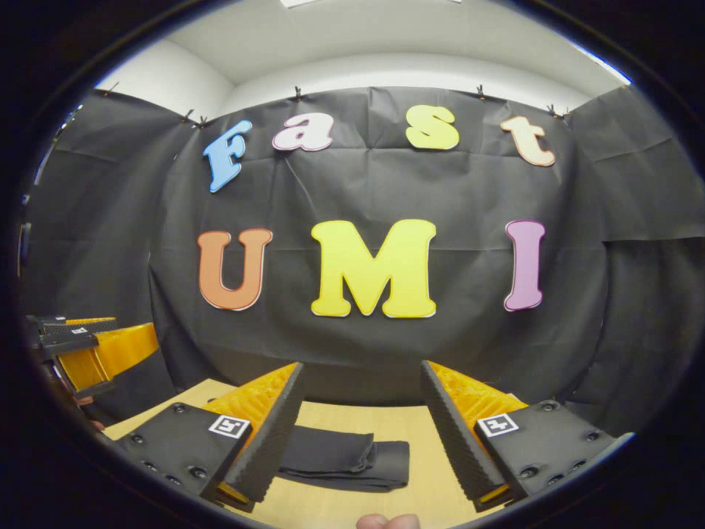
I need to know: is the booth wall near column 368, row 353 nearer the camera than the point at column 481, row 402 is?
No
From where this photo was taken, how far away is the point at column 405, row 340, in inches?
26 inches
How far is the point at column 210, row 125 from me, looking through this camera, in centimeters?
81 centimeters
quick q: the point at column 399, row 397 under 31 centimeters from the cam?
No
